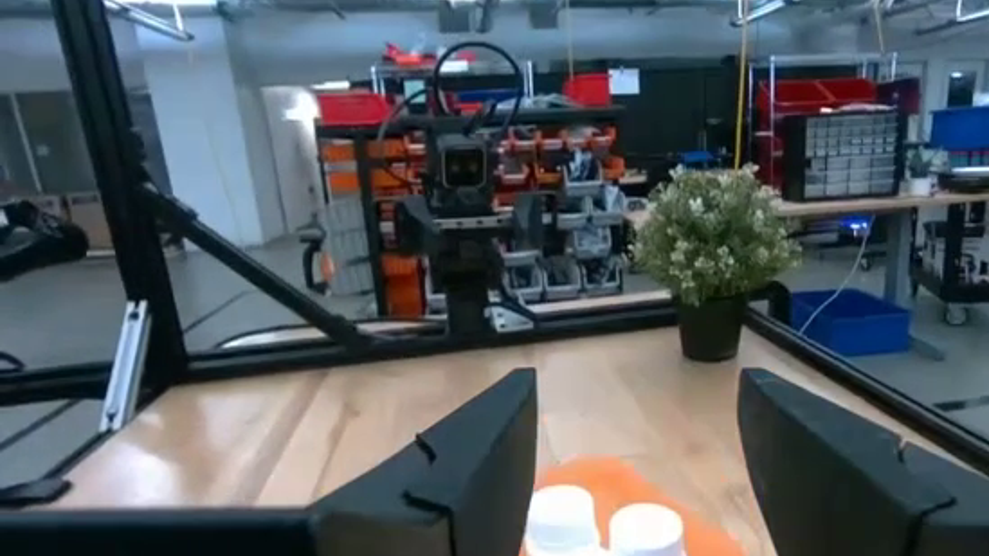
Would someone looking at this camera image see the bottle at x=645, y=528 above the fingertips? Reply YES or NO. NO.
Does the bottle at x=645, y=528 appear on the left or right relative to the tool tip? For the bottle at x=645, y=528, it's right.
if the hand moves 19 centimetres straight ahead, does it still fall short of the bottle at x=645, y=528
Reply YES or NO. NO
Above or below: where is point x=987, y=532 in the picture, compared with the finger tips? Point x=987, y=532 appears below the finger tips in the picture.
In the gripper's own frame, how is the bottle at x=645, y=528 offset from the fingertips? Move the gripper 2.2 centimetres right, 15.3 centimetres down and 13.0 centimetres forward.
